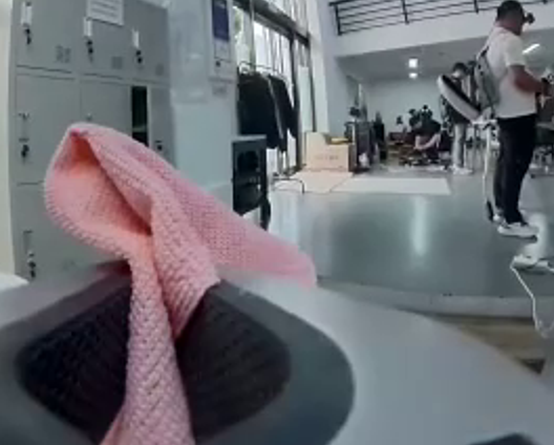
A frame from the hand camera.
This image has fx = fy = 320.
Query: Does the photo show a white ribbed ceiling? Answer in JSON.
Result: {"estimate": false}
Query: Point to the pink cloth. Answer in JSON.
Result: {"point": [147, 299]}
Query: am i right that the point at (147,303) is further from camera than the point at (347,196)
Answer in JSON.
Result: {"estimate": false}
